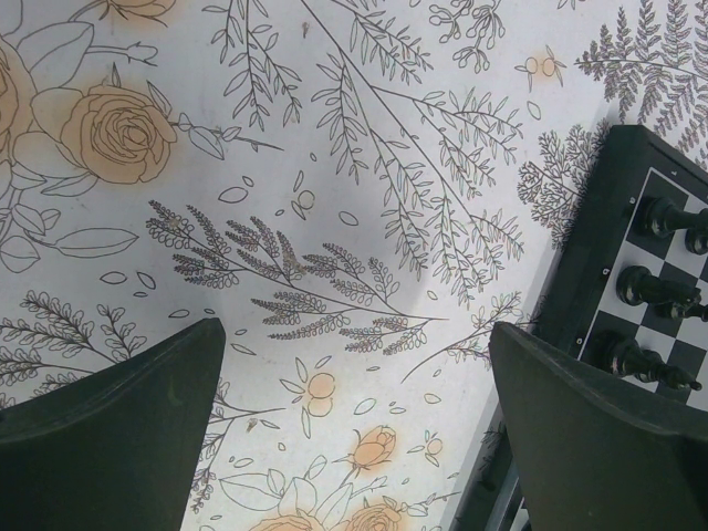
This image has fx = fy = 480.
Query: I want the one farther from the camera, pixel (32, 306) or pixel (642, 487).
Result: pixel (32, 306)
Query: I want the one farther from the camera, the flowery cloth @ (335, 166) or pixel (646, 219).
Result: pixel (646, 219)
Query: I want the one farther from the camera, pixel (431, 80) or pixel (202, 351).
Result: pixel (431, 80)
Query: I want the one farther from the camera, pixel (295, 115) or pixel (3, 247).
Result: pixel (295, 115)
Query: How far off is pixel (646, 219) from the flowery cloth @ (335, 166)? Give it in inches. Roughly is fine. Leave out the unit.
Result: 5
Query: Straight-line distance, pixel (642, 487) to pixel (202, 351)? Give it in inches. Roughly is fine. Leave out the unit.
Result: 4
